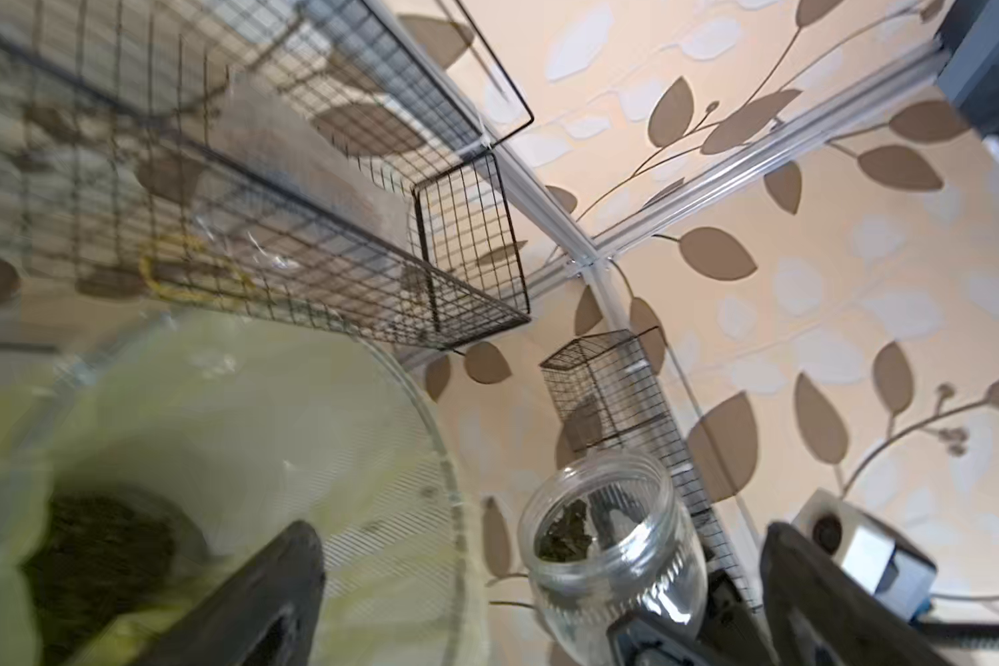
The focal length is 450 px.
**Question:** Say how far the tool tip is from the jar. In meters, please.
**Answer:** 0.121 m

